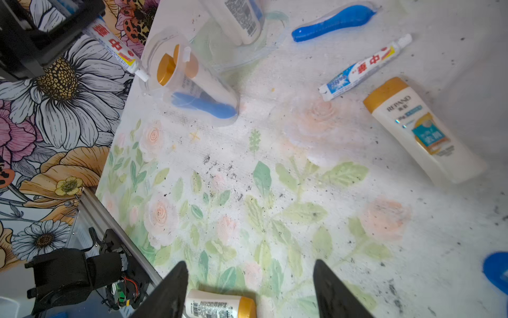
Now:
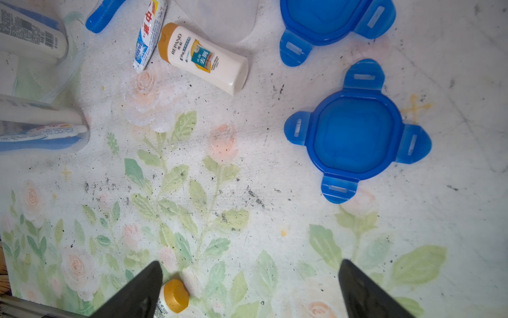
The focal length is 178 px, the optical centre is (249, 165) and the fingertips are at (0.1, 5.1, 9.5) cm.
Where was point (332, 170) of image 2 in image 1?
out of view
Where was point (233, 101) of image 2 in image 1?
[425, 189]
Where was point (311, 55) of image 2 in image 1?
out of view
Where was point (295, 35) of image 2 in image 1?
out of view
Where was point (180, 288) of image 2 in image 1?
[253, 312]
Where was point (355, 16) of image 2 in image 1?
out of view
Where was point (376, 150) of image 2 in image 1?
out of view
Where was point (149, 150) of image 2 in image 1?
[289, 170]
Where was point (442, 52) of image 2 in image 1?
out of view
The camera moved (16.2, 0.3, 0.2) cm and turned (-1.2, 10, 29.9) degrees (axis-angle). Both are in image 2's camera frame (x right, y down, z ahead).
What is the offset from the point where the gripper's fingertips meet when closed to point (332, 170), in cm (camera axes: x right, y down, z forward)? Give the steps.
In image 1: out of view, so can't triangulate
Estimated depth ≈ 18.9 cm
Right of the camera = (x - centre x) × depth / focal length = (332 - 249) × 18.9 / 178 = 8.8 cm
Down from the camera = (y - centre y) × depth / focal length = (170 - 165) × 18.9 / 178 = 0.5 cm
Offset = (right, down, depth) - fingertips = (8.8, 0.5, 18.9) - (0.1, 5.1, 9.5) = (8.7, -4.6, 9.4) cm
Would the fingertips close on that exact spot? no
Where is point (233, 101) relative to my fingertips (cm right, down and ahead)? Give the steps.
In image 1: (425, 189)
Lens distortion: small
With the camera's turn undone = (425, 189) rotated by (1.2, -10, -29.9) degrees = (363, 111)
Parallax in x = 363 - 233 = 130 px
Pixels from centre = 363 - 249 = 114 px
Depth = (focal length × move right - pixels from centre × move ahead) / parallax = (178 × 16.2 - 114 × 0.2) / 130 = (2883.6 - 22.8) / 130 = 2860.8 / 130 = 22.0 cm
Right of the camera ≈ -1.9 cm
Down from the camera ≈ -7.4 cm
Offset = (right, down, depth) - fingertips = (-1.9, -7.4, 22.0) - (0.1, 5.1, 9.5) = (-2.0, -12.5, 12.5) cm
Would the fingertips close on that exact spot? no
